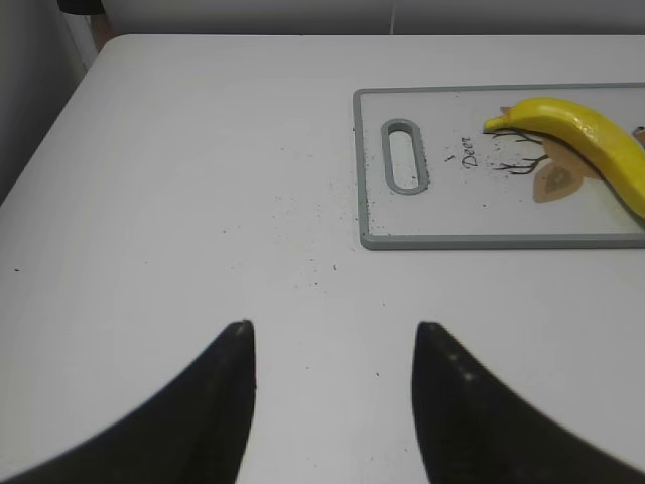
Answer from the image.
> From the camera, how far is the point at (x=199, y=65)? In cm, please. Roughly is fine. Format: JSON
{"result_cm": 62}
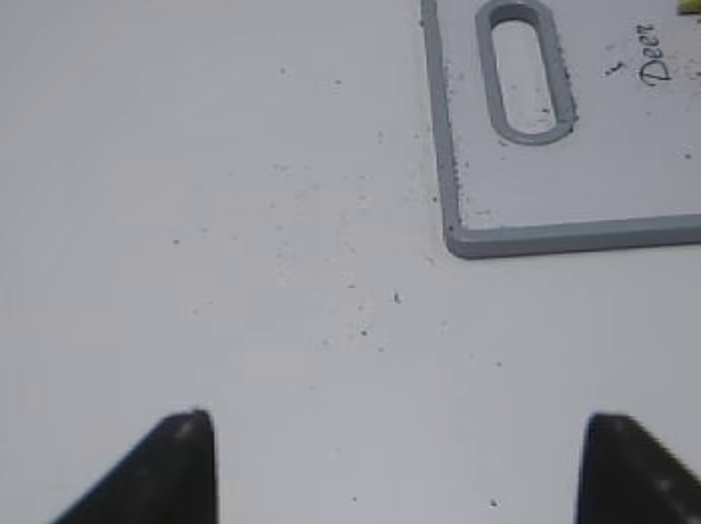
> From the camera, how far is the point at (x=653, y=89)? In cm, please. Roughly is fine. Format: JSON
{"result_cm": 47}
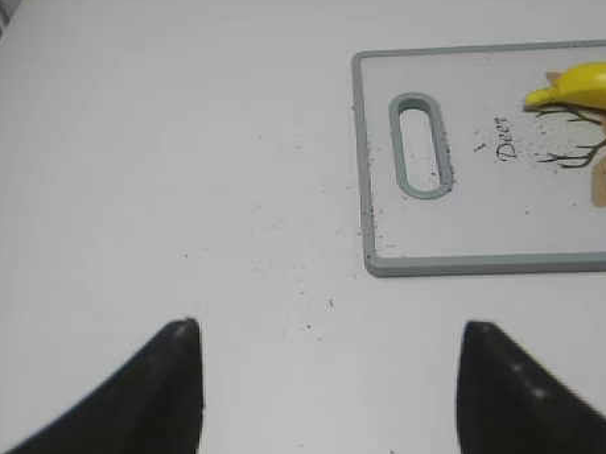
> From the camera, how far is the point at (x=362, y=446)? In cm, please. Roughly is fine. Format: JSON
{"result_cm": 37}
